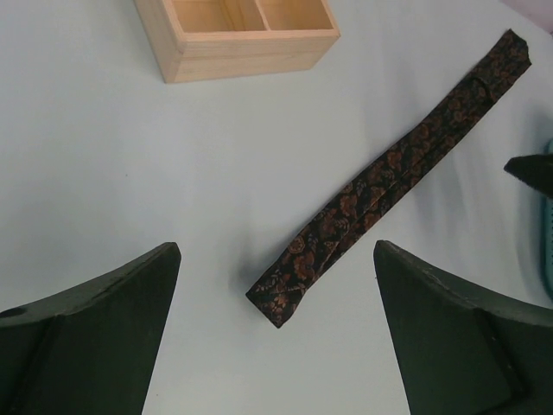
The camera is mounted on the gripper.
**The fabric at [361, 203]: still ahead of the fingertips after they advance 5.6 centimetres in the direction they face?
A. Yes B. No**
A

**After going 20 centimetres forward, am I still short of the wooden compartment box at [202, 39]?
A. No B. Yes**
A

**Relative to the gripper, how far over to the left or right is the wooden compartment box?
A. right by 5.1 centimetres B. left by 5.1 centimetres**
B

**Give the lateral move that would center the gripper on the fabric at [361, 203].
A. right by 8.3 centimetres B. left by 8.3 centimetres**
A

